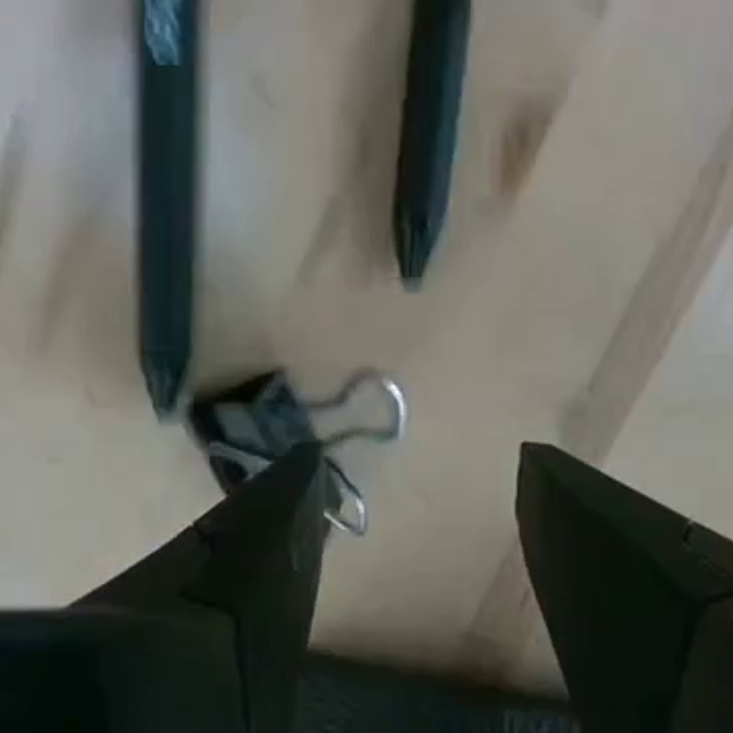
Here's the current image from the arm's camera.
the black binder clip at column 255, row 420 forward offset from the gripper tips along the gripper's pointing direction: 0.8 inches
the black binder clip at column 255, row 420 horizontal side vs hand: left
